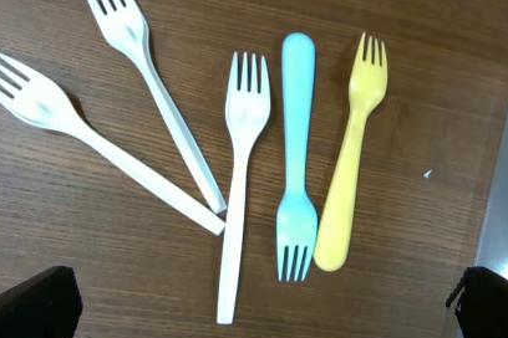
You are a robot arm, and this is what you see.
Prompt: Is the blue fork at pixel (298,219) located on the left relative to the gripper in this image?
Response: Nope

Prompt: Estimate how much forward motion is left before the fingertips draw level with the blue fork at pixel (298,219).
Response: That'd be 0.130 m.

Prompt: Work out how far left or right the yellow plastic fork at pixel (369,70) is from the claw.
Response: 0.064 m to the right or so.

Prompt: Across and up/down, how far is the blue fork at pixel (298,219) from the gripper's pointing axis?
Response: It's 0.017 m to the right and 0.077 m down.

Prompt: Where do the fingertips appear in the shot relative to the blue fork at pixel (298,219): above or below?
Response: In the shot, the fingertips are below the blue fork at pixel (298,219).

